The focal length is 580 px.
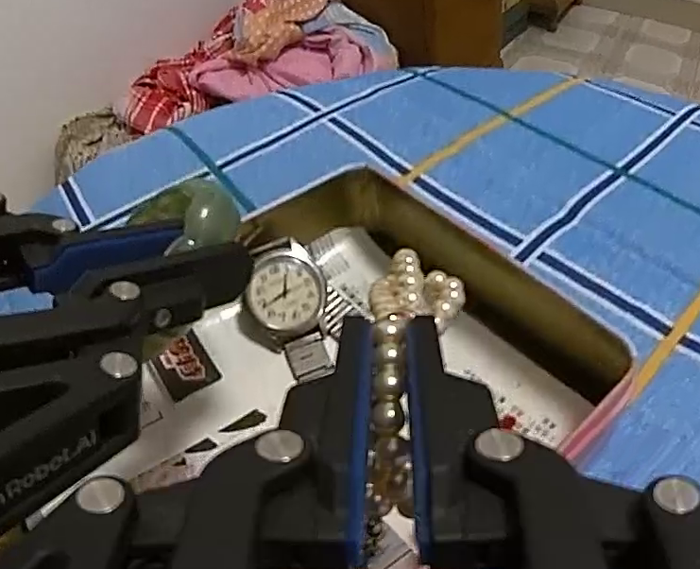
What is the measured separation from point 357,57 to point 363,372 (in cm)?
111.6

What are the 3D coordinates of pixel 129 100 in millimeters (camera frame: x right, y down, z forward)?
(-460, -363, 1093)

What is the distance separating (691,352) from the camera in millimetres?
205

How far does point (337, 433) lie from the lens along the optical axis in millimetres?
89

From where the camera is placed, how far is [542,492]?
0.233ft

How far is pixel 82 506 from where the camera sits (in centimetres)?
7.0

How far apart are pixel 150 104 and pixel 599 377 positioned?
1.112 m

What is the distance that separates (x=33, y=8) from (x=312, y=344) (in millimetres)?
1077

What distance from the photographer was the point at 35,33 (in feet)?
3.146

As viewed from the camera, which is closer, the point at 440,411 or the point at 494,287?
the point at 440,411

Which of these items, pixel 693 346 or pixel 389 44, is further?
pixel 389 44

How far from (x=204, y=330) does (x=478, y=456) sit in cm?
18.2

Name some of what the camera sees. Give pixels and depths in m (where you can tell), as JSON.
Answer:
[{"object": "pearl necklace", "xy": [399, 297]}, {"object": "silver wristwatch", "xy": [285, 286], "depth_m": 0.235}]

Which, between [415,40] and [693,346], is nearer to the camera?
[693,346]

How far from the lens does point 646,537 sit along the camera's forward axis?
6.5 cm

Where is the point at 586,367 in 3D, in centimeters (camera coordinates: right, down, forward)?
(8.2, 3.1, 19.1)

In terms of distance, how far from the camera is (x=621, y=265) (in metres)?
0.241

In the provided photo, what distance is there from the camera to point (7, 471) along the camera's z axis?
7.8 centimetres
